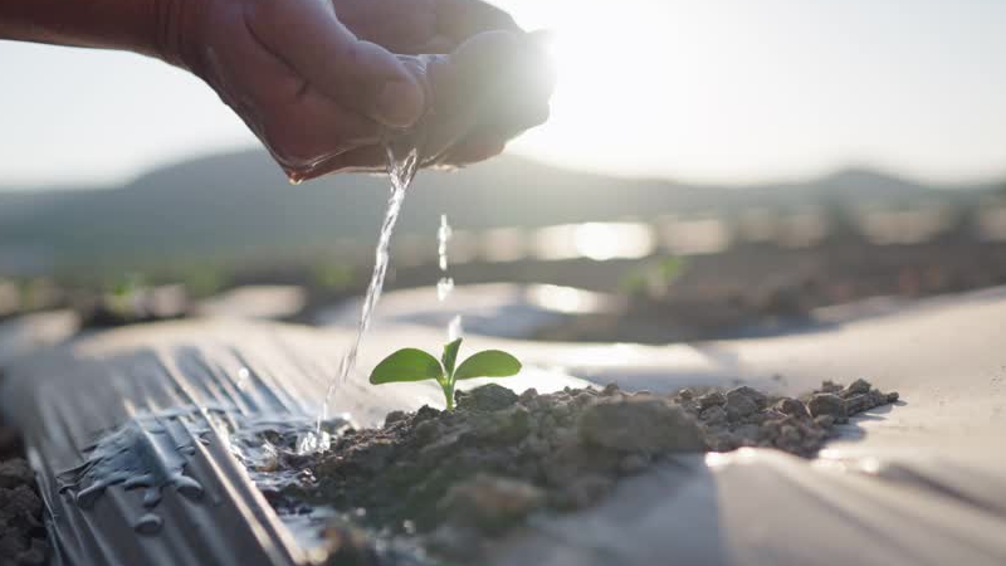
- Compare the depth of the surface at (708, 560) and the green seedling. Which is farther?
- The green seedling.
- Depth of the surface at (292, 8) from the viewer (cm)?
- Around 36 centimetres.
- Measure the green seedling at (443, 367) to the surface at (708, 560), straight line. Give it in cm.
- Around 20 centimetres.
- The surface at (463, 374) — depth (cm)?
- Around 44 centimetres.
- From the viewpoint of this shot, is the surface at (182, 3) under 17 centimetres away? Answer yes or no.
- No.
- Can you measure the surface at (292, 8) to the surface at (463, 374) (cm)?
- Around 16 centimetres.
